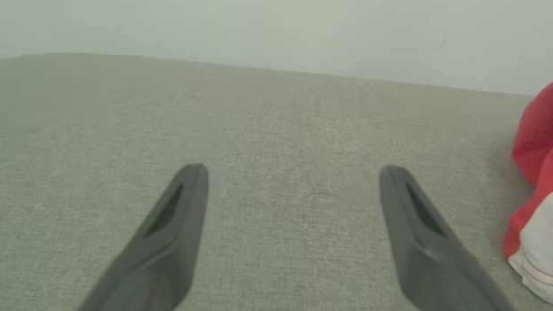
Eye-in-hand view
Query: Give the range difference of the point at x=538, y=112 relative to the point at x=82, y=239.
A) 5.0 centimetres
B) 14.1 centimetres
C) 8.4 centimetres
Result: A)
Query: How much is the distance from the point at x=319, y=92 to the point at x=335, y=22?
A) 26.5 centimetres
B) 14.1 centimetres
Result: A)
Query: How far from the point at x=464, y=212 is the point at x=38, y=163?
A) 47.6 centimetres
B) 10.8 centimetres
C) 29.0 centimetres
D) 17.7 centimetres
Result: C)
